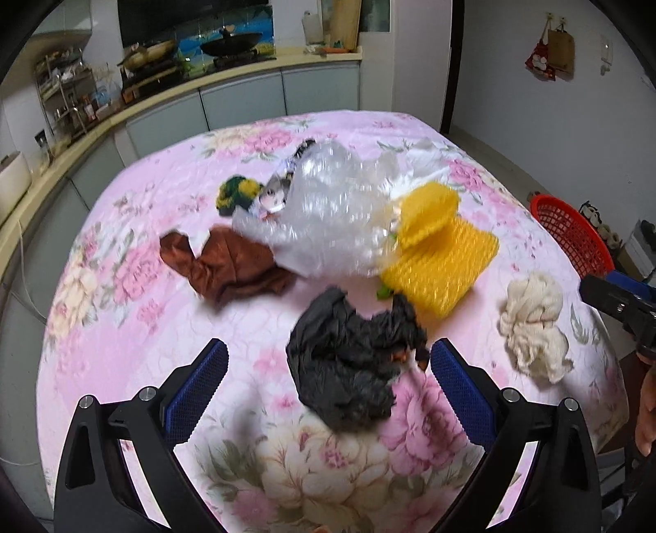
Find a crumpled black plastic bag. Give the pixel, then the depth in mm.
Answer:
(344, 368), 114 mm

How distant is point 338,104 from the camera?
1046mm

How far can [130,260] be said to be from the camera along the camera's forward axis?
21.8 cm

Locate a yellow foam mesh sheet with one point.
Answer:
(443, 250)

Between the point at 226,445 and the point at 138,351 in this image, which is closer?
the point at 226,445

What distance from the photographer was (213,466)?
0.111 meters

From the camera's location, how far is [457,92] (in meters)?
1.727

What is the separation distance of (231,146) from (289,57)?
98.0 cm

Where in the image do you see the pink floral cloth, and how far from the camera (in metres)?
(135,229), 0.248 metres

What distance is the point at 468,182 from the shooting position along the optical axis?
276 mm

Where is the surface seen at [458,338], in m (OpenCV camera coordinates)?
(0.096, 0.048, 0.161)

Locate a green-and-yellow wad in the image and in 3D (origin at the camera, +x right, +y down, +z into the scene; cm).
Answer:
[236,193], at (-9.2, -8.1, 23.7)

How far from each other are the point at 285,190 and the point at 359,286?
110 millimetres

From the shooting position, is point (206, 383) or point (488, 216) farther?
point (488, 216)

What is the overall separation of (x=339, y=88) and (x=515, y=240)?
114.8 cm

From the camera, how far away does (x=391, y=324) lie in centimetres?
11.3

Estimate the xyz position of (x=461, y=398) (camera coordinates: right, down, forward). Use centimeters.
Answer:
(5.0, 4.7, 7.6)

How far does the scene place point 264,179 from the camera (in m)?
0.290

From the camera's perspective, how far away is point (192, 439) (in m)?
0.121

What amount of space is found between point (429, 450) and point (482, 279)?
0.145 metres

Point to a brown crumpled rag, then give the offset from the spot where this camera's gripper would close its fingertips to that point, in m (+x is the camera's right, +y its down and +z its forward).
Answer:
(233, 266), offset (-0.062, -0.039, 0.031)

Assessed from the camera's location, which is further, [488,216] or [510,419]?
[488,216]
